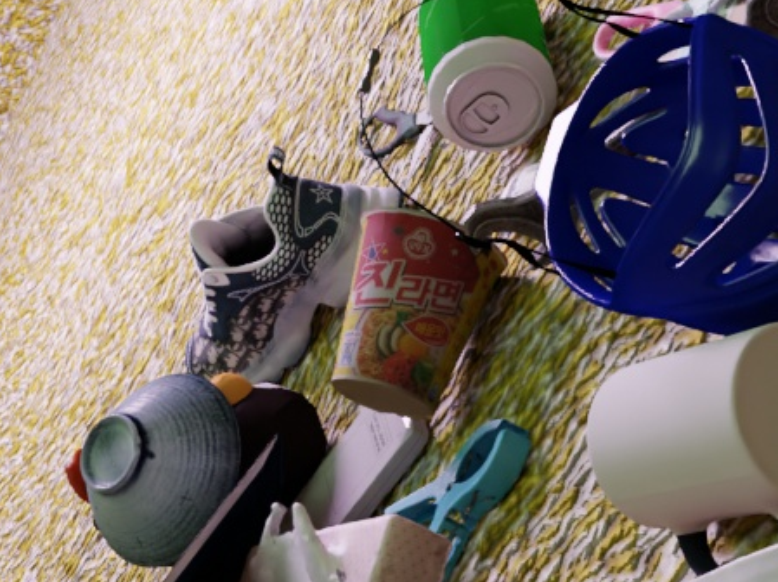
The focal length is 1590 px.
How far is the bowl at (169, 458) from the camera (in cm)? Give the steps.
Opposite edges: (162, 375), (162, 567)
Actual span ~ 13.0 cm
Span in the image = 567 - 375 = 192 px
Depth = focal length * actual span / span in the image = 1590 * 13.0 / 192 = 107.7 cm
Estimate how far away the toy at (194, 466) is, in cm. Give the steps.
Opposite edges: (93, 524), (308, 402)
Actual span ~ 18.1 cm
Span in the image = sqrt((308 - 93)**2 + (524 - 402)**2) = 247 px
Depth = focal length * actual span / span in the image = 1590 * 18.1 / 247 = 116.5 cm
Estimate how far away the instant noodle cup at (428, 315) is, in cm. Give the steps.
Opposite edges: (444, 221), (359, 405)
Actual span ~ 12.9 cm
Span in the image = sqrt((444 - 359)**2 + (405 - 221)**2) = 203 px
Depth = focal length * actual span / span in the image = 1590 * 12.9 / 203 = 101.0 cm
